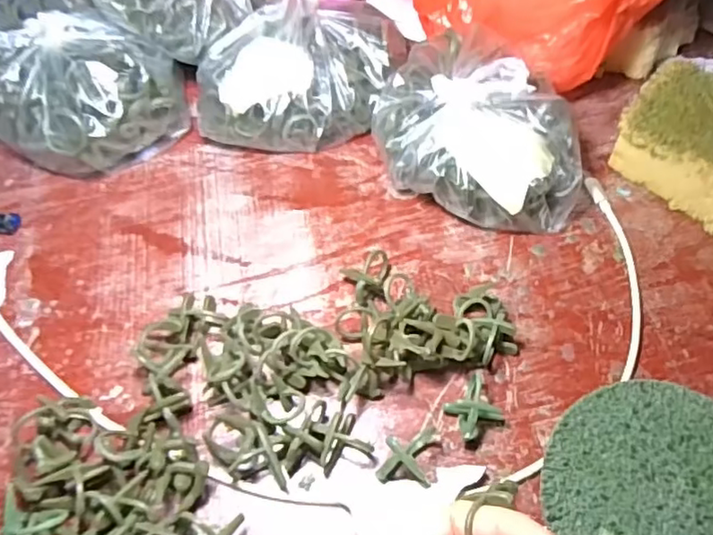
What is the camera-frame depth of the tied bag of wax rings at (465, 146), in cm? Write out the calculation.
Edges: (371, 131), (577, 131)
Real size across the line of sight ≈ 12.7 cm
Apparent size = 577 - 371 = 206 px
Focal length ≈ 620 px
Depth = focal length × real size / apparent size = 620 × 12.7 / 206 = 38.2 cm
